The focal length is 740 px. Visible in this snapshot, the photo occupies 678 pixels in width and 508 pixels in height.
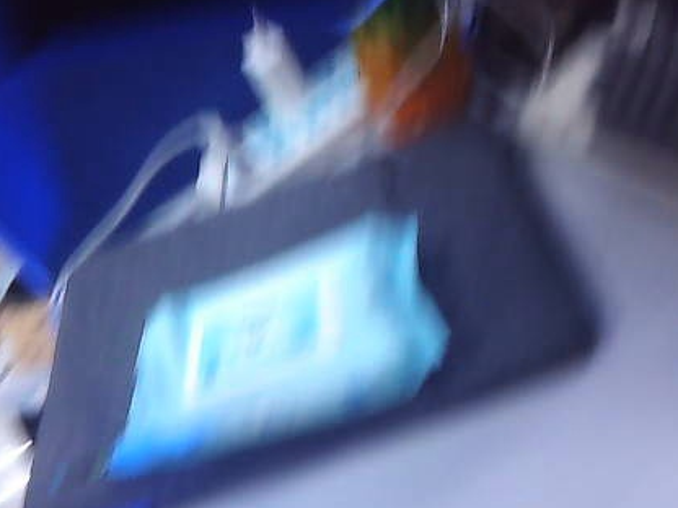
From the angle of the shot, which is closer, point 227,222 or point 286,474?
point 286,474

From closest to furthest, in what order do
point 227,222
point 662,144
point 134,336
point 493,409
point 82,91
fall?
point 493,409 < point 662,144 < point 134,336 < point 227,222 < point 82,91

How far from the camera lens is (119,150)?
745 mm

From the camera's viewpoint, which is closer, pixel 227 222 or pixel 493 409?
pixel 493 409

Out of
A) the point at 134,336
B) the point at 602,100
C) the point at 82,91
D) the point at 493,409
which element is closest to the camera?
the point at 493,409

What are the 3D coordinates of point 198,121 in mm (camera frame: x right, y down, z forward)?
(-145, -137, 762)

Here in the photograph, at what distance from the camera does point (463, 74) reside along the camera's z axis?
64.1 cm

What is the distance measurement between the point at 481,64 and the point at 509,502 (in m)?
0.392

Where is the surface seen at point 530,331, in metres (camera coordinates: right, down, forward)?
(0.120, 0.048, 0.464)

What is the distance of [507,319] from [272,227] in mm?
229

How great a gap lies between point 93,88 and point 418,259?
0.371m

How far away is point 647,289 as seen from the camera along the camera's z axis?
0.478 meters

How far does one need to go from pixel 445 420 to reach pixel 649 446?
0.121 m

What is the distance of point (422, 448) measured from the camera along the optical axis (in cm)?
46.6

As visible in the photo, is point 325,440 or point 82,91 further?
point 82,91

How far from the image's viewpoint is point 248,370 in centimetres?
47.7

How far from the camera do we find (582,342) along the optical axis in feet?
1.494

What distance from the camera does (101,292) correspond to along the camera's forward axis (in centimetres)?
65.5

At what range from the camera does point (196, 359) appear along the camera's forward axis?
0.505 m

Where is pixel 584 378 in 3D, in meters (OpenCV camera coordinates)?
(0.150, 0.076, 0.453)

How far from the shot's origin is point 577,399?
446mm

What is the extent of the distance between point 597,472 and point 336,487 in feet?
0.522

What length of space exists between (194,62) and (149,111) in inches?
2.61
